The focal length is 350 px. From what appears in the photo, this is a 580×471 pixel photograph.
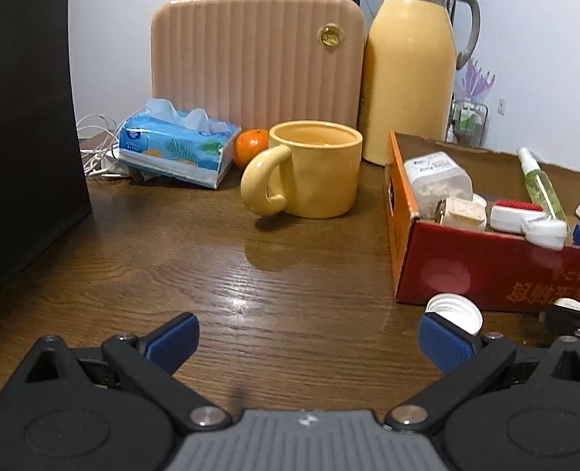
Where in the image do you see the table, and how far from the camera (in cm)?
(219, 274), 26.7 cm

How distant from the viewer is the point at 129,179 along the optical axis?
16.45 inches

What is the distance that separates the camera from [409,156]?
1.307ft

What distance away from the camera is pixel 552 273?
0.650ft

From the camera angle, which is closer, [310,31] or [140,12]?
[310,31]

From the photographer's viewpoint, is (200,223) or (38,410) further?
(200,223)

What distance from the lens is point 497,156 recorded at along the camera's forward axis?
0.373 metres

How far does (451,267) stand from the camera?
0.702ft

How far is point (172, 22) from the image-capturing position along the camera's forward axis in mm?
391

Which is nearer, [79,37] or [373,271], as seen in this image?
[373,271]

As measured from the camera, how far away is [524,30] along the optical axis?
123.2 centimetres

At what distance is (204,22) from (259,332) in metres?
0.400

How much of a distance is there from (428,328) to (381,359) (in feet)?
0.284

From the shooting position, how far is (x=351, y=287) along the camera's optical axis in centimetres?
25.8

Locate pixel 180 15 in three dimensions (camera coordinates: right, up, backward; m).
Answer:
(-0.155, 0.299, -0.386)

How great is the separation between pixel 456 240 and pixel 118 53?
10.030 ft

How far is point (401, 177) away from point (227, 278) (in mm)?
158

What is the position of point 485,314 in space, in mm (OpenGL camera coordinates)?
(148, -61, -228)
